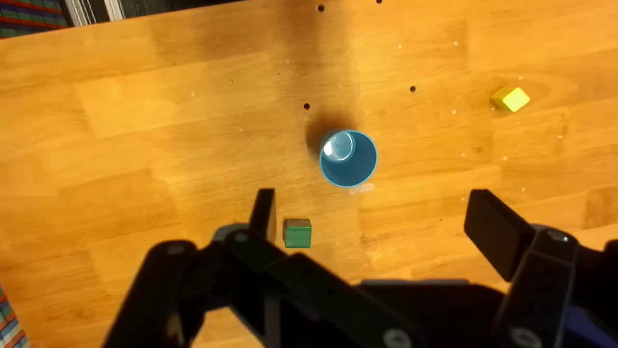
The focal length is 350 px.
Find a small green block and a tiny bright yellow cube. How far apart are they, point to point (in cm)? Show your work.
Small green block: pixel (298, 237), depth ≈ 60.2 cm
Tiny bright yellow cube: pixel (512, 99), depth ≈ 55.7 cm
Offset across the image ≈ 40.6 cm
Depth offset = 60.2 − 55.7 = 4.5 cm
Straight-line distance = √(offset across the image² + depth offset²) = √(40.6² + 4.5²) = 40.8 cm
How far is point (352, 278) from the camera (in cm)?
65.7
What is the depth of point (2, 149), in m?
0.543
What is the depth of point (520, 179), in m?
0.630
